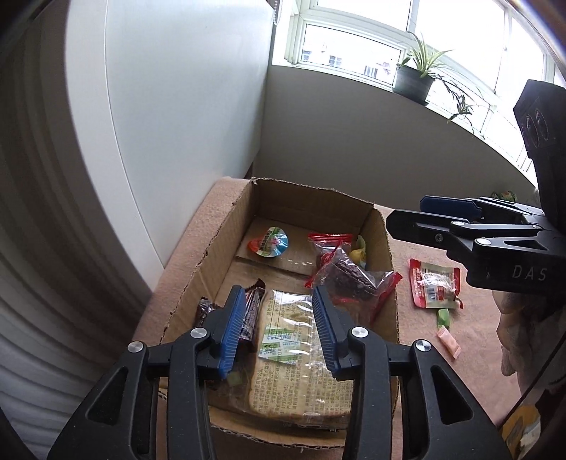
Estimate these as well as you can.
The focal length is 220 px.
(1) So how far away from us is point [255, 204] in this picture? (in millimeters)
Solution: The camera is 283 millimeters from point [255, 204].
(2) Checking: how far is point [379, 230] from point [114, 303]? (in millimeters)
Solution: About 387 millimeters.
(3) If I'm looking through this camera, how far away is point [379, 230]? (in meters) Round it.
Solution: Point [379, 230] sits about 0.23 meters away.
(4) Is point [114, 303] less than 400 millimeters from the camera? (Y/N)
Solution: Y.
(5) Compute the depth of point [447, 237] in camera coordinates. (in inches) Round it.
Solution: Point [447, 237] sits about 4 inches away.
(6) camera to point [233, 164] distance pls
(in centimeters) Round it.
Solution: 46 centimeters or so.
